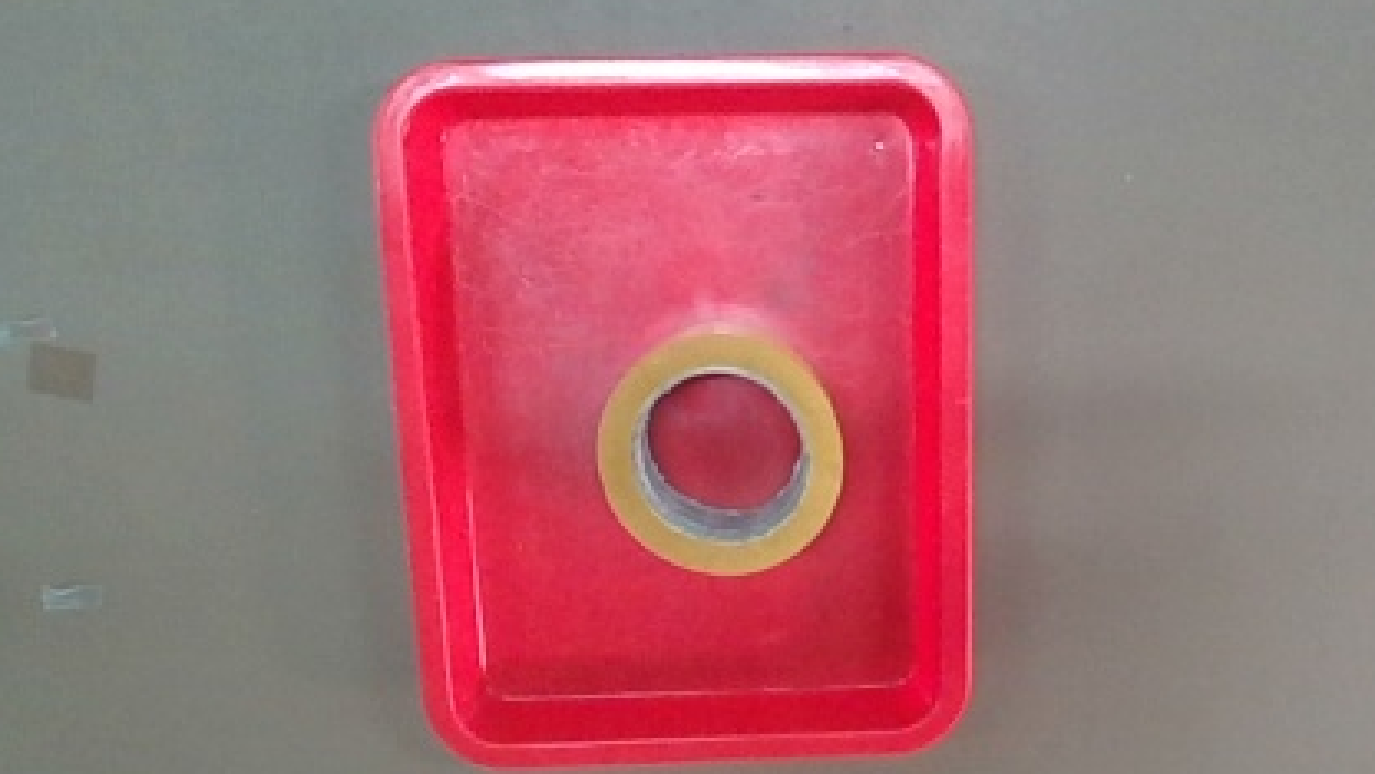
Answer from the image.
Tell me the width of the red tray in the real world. The red tray: about 26.4 cm.
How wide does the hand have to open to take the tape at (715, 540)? Maybe 11.1 cm.
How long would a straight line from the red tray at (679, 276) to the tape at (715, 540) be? Roughly 12.6 cm in a straight line.
